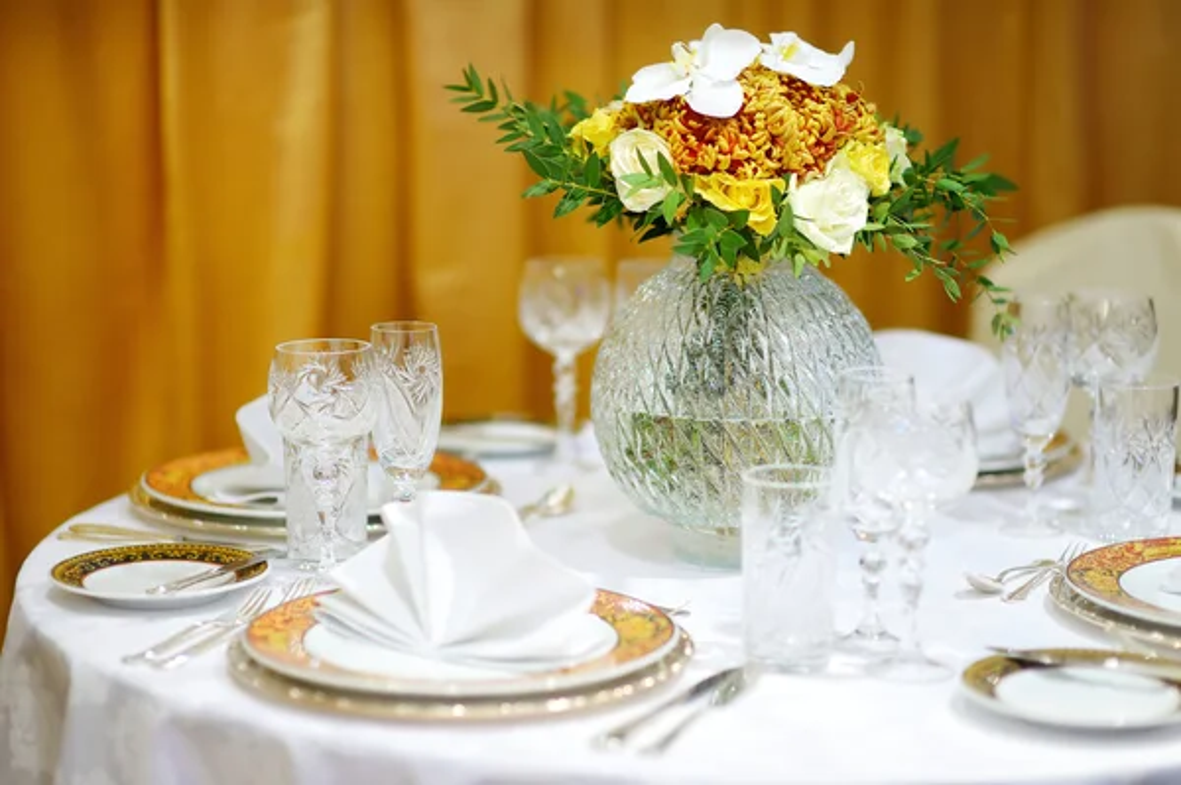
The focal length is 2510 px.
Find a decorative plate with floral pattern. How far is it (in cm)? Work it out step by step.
Pixel: (443, 677)
Opposite edges: (254, 658), (676, 646)
Apparent size = sqrt((676 - 254)^2 + (658 - 646)^2) = 422 px
Actual size: about 29.5 cm
Distance from the camera = focal length * actual size / apparent size = 2510 * 29.5 / 422 = 175.5 cm
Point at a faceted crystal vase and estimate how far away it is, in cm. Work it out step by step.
Pixel: (721, 392)
Opposite edges: (634, 498), (815, 274)
Apparent size = sqrt((815 - 634)^2 + (498 - 274)^2) = 288 px
Actual size: about 23.6 cm
Distance from the camera = focal length * actual size / apparent size = 2510 * 23.6 / 288 = 205.7 cm
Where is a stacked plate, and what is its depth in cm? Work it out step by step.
Pixel: (451, 685)
Opposite edges: (231, 669), (683, 665)
Apparent size = sqrt((683 - 231)^2 + (669 - 665)^2) = 452 px
Actual size: about 31.1 cm
Distance from the camera = focal length * actual size / apparent size = 2510 * 31.1 / 452 = 172.7 cm
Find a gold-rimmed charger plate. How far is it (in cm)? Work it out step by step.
Pixel: (457, 707)
Opposite edges: (245, 687), (682, 671)
Apparent size = sqrt((682 - 245)^2 + (687 - 671)^2) = 437 px
Actual size: about 29.6 cm
Distance from the camera = focal length * actual size / apparent size = 2510 * 29.6 / 437 = 170.0 cm
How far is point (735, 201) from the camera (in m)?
1.976
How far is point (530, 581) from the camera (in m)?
1.805
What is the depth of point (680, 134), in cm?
200.0
